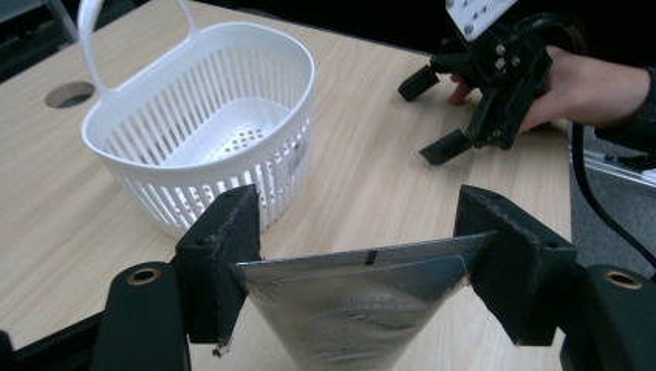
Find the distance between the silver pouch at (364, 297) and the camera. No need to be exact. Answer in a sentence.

The distance from the camera to the silver pouch at (364, 297) is 7 centimetres.

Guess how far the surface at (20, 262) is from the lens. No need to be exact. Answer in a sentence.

The range from the camera to the surface at (20, 262) is 25 centimetres.

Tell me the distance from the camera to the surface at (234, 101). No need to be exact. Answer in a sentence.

The surface at (234, 101) has a depth from the camera of 32 centimetres.

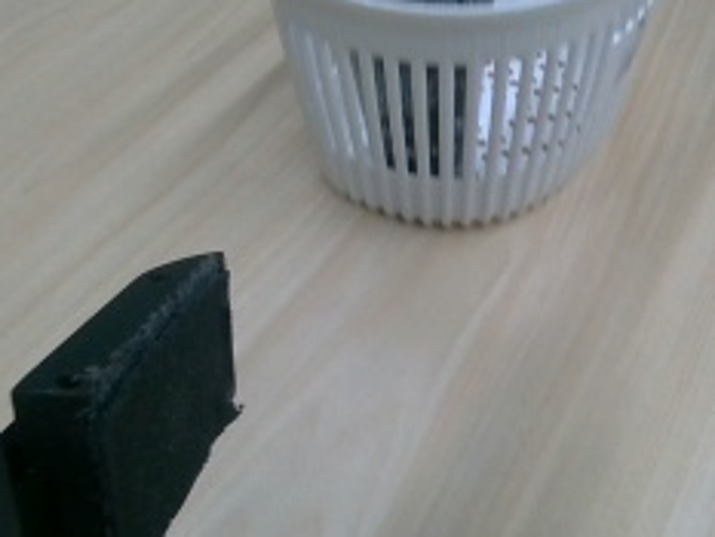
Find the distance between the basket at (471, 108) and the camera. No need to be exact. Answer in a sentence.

The distance from the camera to the basket at (471, 108) is 20 centimetres.

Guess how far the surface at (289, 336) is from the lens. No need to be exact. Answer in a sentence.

The range from the camera to the surface at (289, 336) is 24 centimetres.

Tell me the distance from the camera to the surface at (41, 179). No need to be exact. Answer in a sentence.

The surface at (41, 179) has a depth from the camera of 30 centimetres.

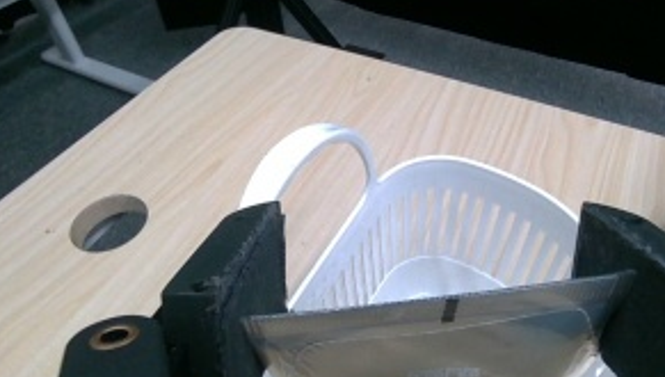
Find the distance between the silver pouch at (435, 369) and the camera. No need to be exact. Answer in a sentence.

The distance from the camera to the silver pouch at (435, 369) is 7 centimetres.

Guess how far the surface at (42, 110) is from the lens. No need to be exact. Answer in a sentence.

The range from the camera to the surface at (42, 110) is 156 centimetres.

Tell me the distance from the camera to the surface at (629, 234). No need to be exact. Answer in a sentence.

The surface at (629, 234) has a depth from the camera of 8 centimetres.

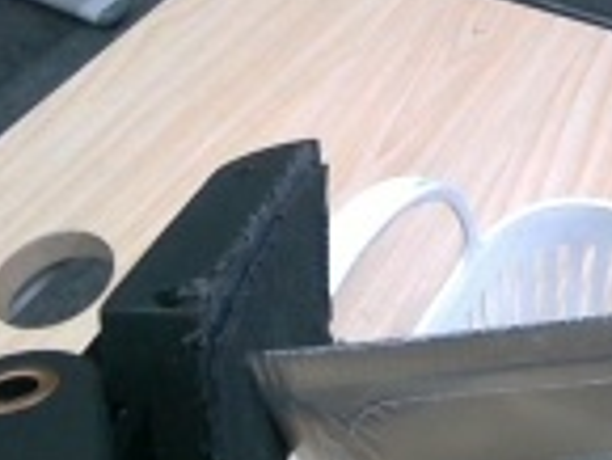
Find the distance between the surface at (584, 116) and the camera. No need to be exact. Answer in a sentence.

The distance from the camera to the surface at (584, 116) is 42 centimetres.

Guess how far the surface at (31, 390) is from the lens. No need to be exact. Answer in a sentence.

The range from the camera to the surface at (31, 390) is 7 centimetres.

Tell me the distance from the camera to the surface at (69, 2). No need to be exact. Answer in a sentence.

The surface at (69, 2) has a depth from the camera of 164 centimetres.

